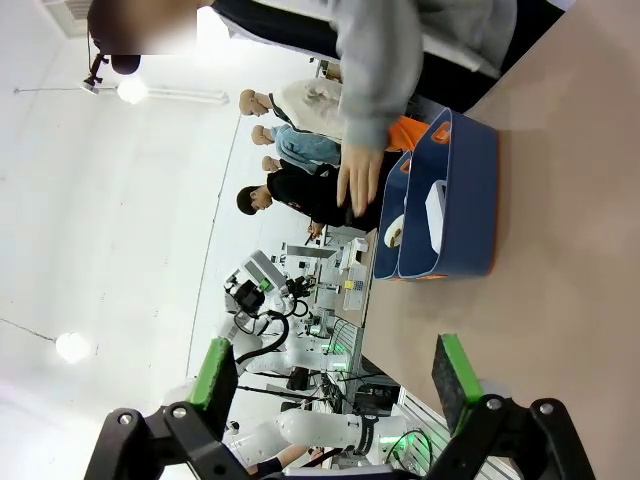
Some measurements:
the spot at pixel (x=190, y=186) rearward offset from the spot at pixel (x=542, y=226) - 4.37 meters
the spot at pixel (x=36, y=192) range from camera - 3.69 meters
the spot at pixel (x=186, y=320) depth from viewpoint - 4.69 meters
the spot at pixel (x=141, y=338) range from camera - 4.42 meters
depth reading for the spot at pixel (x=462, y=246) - 0.50 meters
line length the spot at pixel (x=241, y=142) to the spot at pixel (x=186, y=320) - 2.66 meters
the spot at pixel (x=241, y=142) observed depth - 5.08 meters
